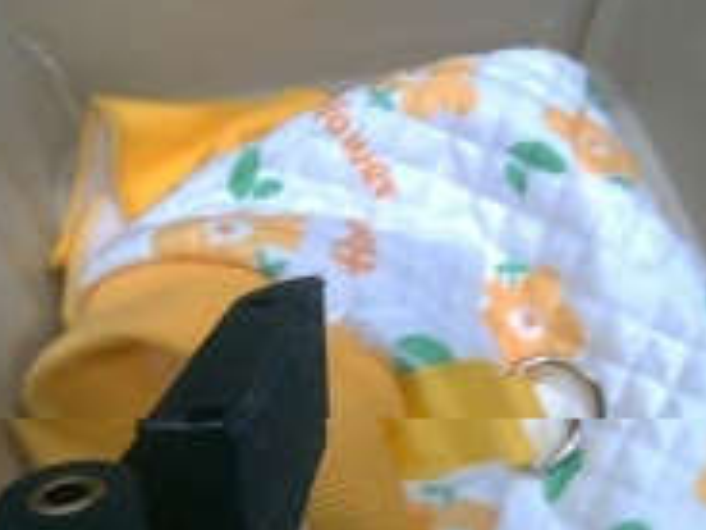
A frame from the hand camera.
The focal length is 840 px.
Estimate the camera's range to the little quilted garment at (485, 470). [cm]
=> 16.0 centimetres
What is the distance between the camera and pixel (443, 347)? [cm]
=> 15.5 centimetres
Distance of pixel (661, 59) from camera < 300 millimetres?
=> yes
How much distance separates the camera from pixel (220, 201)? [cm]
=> 19.0 centimetres
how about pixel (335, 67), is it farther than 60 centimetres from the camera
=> no
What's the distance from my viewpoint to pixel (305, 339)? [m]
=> 0.098 metres
